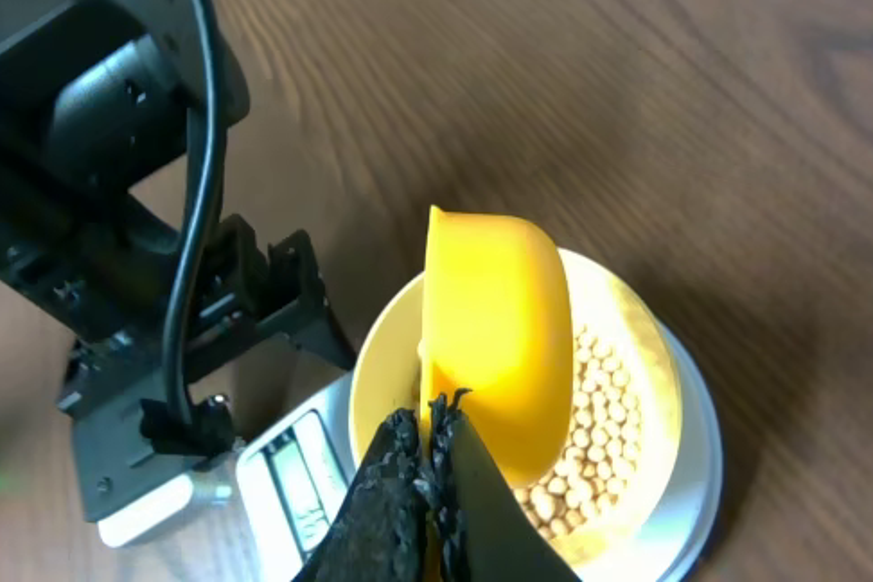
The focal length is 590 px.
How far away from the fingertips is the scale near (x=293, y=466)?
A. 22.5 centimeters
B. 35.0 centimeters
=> A
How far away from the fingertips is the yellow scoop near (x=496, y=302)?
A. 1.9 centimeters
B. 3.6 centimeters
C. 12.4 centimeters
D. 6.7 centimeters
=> B
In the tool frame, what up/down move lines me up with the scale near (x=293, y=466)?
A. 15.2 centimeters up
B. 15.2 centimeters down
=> B
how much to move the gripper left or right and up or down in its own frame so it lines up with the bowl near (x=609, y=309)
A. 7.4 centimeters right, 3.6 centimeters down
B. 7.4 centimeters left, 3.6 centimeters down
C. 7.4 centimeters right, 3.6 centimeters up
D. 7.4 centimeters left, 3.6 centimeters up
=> A
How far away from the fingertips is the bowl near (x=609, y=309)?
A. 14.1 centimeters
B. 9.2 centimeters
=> A
